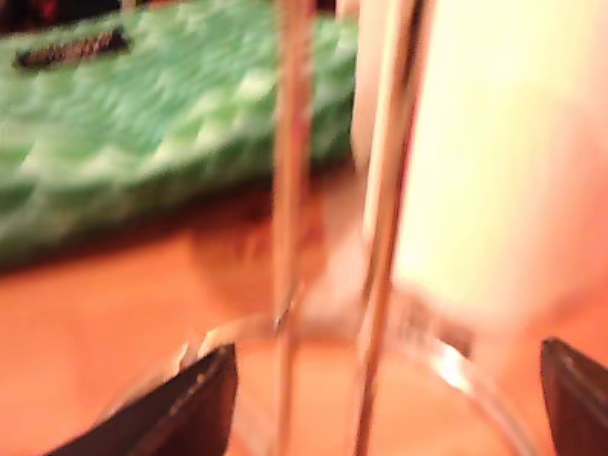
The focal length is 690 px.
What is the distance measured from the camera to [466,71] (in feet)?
0.596

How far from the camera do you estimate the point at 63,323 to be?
0.242 metres

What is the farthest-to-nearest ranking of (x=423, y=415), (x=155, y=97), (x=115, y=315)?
(x=155, y=97) > (x=115, y=315) > (x=423, y=415)

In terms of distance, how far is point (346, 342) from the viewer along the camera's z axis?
0.237m

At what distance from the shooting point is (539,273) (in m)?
0.219

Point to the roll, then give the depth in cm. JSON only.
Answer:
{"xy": [553, 97], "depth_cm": 17.5}

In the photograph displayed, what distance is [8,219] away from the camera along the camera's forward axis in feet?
0.789

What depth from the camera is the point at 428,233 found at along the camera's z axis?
228 mm

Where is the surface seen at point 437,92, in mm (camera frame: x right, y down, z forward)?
(37, -38, 191)

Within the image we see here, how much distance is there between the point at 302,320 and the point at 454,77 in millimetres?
103

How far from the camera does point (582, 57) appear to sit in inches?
6.56

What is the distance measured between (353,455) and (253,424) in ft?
0.103

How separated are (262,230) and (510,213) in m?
0.110

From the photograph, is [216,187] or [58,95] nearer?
[216,187]

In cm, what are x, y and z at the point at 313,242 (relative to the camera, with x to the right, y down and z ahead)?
(0.4, 0.6, 27.6)

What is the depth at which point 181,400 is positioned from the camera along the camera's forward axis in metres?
0.109

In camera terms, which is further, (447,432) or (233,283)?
(233,283)

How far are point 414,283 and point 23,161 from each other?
0.138 metres
